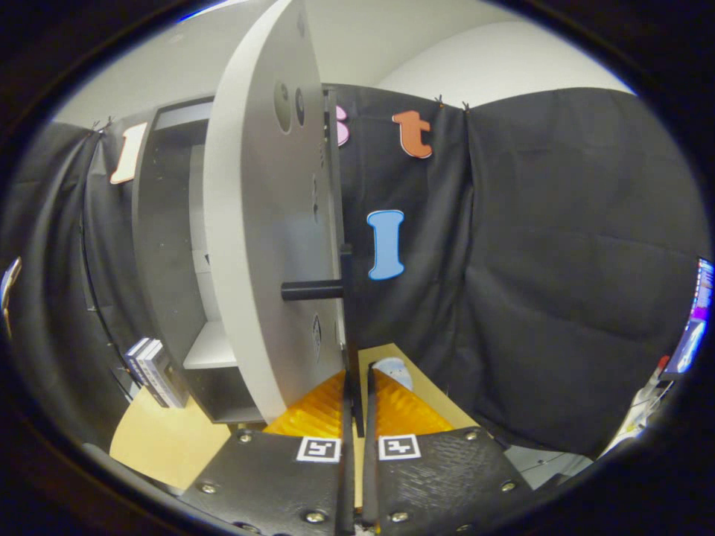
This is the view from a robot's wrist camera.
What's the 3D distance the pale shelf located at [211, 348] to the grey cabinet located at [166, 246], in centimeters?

27.8 centimeters.

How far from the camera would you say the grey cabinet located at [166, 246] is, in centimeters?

40.9 centimeters.

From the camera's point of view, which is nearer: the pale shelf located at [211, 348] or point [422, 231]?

The pale shelf located at [211, 348].

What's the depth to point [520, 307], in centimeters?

80.7 centimeters.

